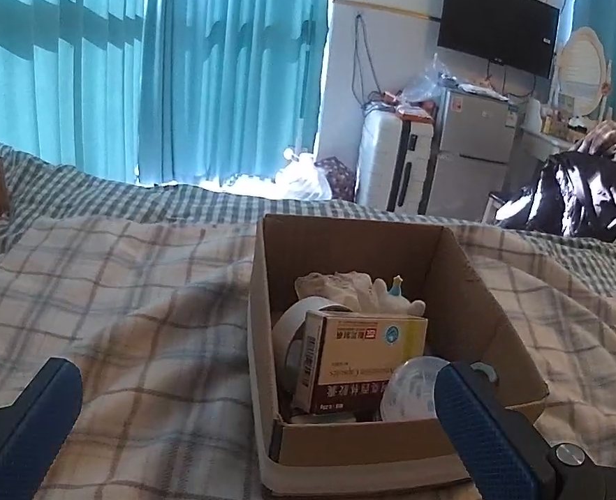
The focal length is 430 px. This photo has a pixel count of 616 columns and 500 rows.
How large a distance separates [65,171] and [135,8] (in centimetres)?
147.9

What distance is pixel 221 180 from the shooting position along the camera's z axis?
239.1 centimetres

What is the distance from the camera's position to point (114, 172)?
1.75 meters

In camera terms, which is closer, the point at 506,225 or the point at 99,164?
the point at 506,225

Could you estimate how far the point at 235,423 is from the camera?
31.0 cm

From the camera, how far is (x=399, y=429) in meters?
0.22

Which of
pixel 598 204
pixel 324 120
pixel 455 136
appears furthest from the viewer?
pixel 324 120

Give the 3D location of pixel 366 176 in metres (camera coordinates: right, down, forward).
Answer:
(0.280, -0.348, 2.013)

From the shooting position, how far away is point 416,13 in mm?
1963

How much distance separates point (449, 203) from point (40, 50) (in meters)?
1.84

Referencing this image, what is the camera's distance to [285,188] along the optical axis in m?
1.75

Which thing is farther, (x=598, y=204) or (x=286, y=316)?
(x=598, y=204)

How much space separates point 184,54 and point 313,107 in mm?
764

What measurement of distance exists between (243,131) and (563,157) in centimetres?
164.3

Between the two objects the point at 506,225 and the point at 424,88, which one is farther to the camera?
the point at 424,88

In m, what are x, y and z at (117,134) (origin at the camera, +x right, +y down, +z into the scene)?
(-0.828, -0.510, 1.714)

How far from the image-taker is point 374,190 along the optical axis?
77.64 inches

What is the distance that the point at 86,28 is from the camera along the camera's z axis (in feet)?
4.10

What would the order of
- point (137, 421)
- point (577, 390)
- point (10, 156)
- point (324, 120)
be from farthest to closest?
point (324, 120), point (10, 156), point (577, 390), point (137, 421)

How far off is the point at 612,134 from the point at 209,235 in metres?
1.49

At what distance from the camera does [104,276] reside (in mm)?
439

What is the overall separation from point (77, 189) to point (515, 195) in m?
1.40

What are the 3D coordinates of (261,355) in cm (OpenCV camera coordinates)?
(-3.0, 7.0, 28.0)
